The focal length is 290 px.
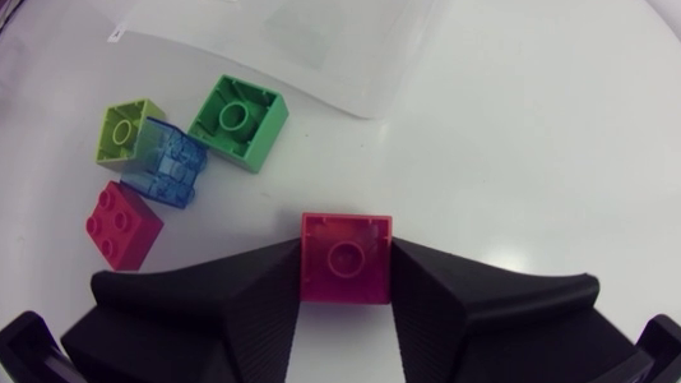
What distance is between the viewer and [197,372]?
0.106 feet

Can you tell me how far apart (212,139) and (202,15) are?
102 millimetres

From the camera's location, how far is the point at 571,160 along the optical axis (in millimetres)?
125

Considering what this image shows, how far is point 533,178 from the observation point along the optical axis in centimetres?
12.4

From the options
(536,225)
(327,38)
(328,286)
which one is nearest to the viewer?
(328,286)

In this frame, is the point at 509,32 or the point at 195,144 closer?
the point at 195,144

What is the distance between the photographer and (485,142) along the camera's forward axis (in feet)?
0.421

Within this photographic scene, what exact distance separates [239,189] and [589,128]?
205 mm

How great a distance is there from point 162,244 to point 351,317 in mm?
95

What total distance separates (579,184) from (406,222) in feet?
0.351

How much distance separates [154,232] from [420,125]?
0.138 metres

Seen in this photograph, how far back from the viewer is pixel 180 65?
0.141 metres

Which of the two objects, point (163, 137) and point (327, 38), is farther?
point (327, 38)

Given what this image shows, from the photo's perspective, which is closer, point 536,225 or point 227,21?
point 536,225

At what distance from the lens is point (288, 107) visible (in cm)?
13.4

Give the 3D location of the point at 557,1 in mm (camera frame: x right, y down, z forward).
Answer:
(183, -154, 151)

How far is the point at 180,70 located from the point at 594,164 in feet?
0.835

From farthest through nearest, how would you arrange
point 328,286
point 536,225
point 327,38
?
point 327,38
point 536,225
point 328,286

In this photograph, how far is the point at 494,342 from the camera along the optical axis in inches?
1.45

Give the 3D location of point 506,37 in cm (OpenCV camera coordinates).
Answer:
(10.5, -9.5, 14.2)

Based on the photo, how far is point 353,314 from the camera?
11.5 centimetres

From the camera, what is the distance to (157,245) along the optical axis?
12.2 cm

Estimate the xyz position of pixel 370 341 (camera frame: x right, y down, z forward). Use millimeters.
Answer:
(12, 65, 112)
